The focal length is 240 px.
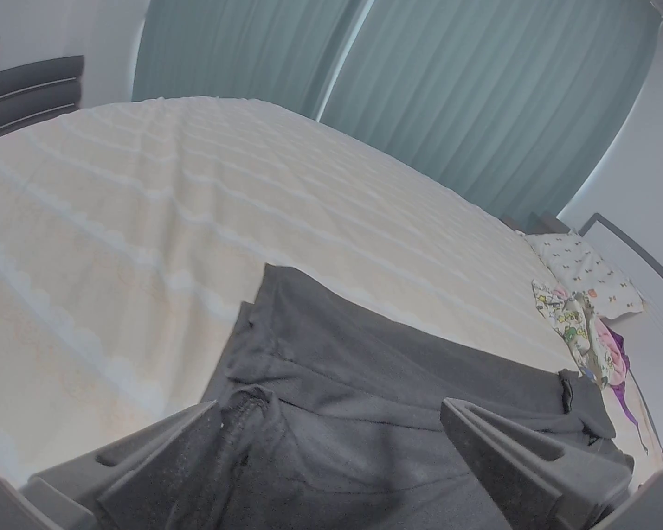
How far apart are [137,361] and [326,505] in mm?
124

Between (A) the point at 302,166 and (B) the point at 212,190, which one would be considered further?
(A) the point at 302,166

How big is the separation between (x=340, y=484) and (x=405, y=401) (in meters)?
0.072

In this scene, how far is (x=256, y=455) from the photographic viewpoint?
0.089 meters

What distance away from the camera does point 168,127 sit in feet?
1.244

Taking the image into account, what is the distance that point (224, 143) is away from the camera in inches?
15.78

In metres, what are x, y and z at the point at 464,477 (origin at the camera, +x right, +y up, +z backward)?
(0.090, -0.138, -0.111)

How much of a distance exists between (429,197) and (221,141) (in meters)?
0.611

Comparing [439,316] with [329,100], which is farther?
[329,100]

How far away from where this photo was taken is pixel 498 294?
386mm

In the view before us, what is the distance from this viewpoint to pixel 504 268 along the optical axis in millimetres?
539

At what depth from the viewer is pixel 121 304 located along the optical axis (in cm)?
12.3

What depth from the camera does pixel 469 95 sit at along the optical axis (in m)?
1.140

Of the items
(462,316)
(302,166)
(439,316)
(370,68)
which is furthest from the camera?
(370,68)

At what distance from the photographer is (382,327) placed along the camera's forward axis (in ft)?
0.634

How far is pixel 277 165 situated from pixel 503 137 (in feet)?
5.104

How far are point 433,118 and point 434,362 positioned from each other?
153.3 cm

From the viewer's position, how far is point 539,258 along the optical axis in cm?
102.9

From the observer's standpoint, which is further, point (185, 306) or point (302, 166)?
point (302, 166)

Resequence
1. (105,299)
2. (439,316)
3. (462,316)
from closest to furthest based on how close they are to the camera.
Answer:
1. (105,299)
2. (439,316)
3. (462,316)

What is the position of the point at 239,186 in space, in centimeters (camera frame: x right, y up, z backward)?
(-11.9, 10.4, -29.6)

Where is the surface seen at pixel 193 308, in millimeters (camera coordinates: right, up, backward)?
(-92, -28, -146)
